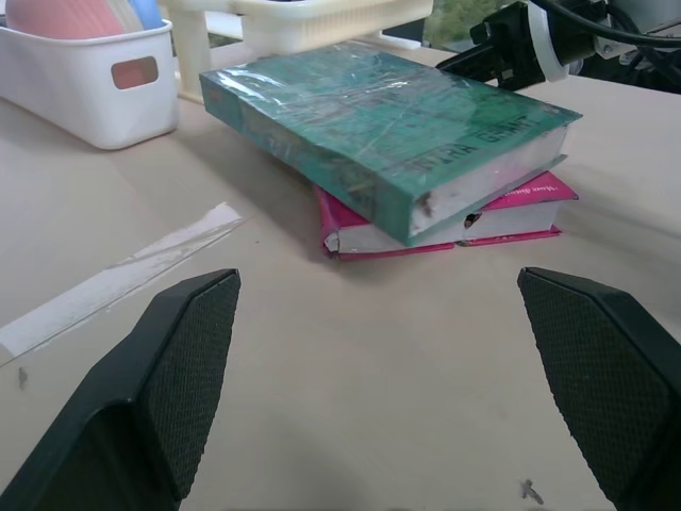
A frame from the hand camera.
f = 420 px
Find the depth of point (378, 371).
18.5 centimetres.
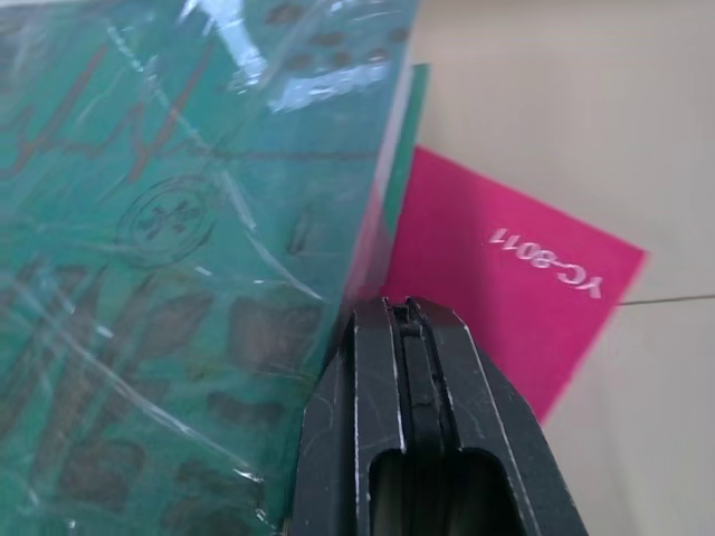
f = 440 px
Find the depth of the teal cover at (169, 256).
11.0 centimetres.
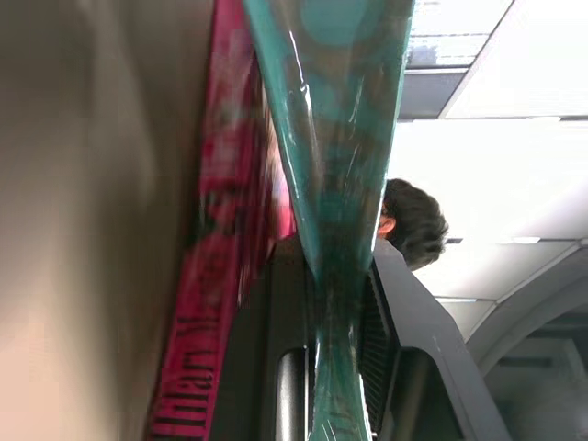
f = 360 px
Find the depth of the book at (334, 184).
6.9 centimetres.
